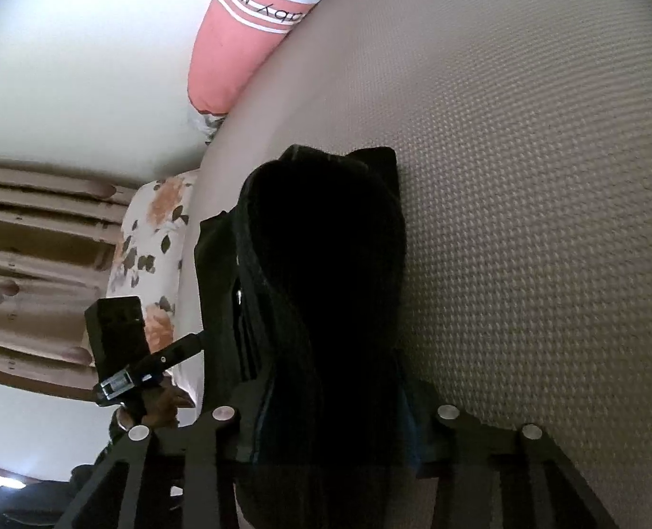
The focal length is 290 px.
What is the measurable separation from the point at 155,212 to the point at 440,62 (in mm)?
916

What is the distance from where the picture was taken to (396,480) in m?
0.10

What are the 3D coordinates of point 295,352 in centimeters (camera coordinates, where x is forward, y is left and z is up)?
(9.2, 1.0, -2.9)

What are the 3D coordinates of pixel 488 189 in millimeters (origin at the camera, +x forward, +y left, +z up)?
(96, -62, 29)

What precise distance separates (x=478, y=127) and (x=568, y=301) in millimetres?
79

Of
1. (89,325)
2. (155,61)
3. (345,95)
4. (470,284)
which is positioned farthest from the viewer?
(155,61)

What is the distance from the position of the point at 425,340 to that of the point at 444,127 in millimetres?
96

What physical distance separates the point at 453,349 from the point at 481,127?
92 mm

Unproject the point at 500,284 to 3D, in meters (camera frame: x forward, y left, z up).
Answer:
(0.087, -0.060, -0.006)

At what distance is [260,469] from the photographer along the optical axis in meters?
0.06

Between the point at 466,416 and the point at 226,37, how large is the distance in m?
0.57

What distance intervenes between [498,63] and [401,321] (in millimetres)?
131

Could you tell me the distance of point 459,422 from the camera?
2.59 inches

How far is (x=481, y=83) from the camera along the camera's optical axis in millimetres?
100

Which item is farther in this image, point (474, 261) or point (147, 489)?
point (474, 261)

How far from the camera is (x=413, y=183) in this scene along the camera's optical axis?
0.13m

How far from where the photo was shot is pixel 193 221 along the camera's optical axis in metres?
0.66

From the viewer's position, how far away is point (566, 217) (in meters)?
0.07

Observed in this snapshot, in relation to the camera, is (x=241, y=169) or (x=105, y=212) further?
(x=105, y=212)

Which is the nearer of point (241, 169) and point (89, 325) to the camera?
point (89, 325)

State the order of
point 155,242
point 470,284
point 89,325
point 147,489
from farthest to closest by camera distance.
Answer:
1. point 155,242
2. point 89,325
3. point 470,284
4. point 147,489

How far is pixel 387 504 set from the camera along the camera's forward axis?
0.318 feet

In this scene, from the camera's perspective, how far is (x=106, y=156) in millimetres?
852
